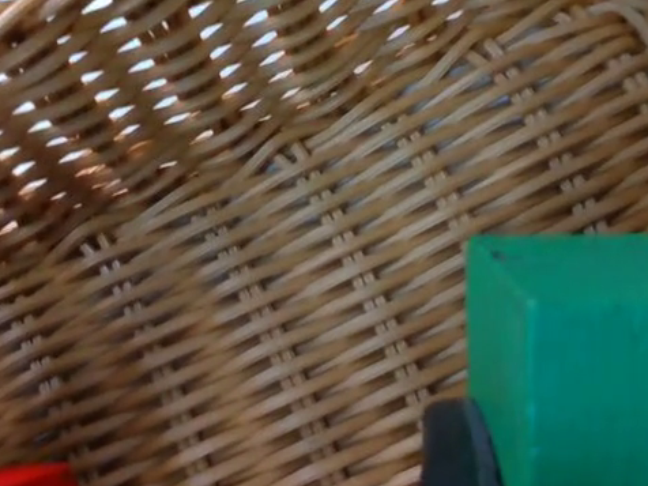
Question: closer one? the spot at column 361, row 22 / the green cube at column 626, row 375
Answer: the green cube at column 626, row 375

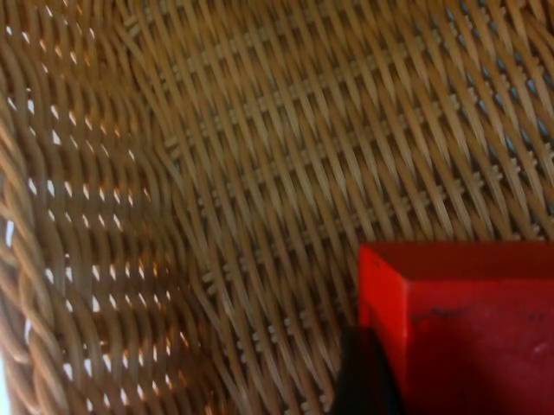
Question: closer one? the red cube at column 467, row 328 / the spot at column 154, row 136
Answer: the red cube at column 467, row 328

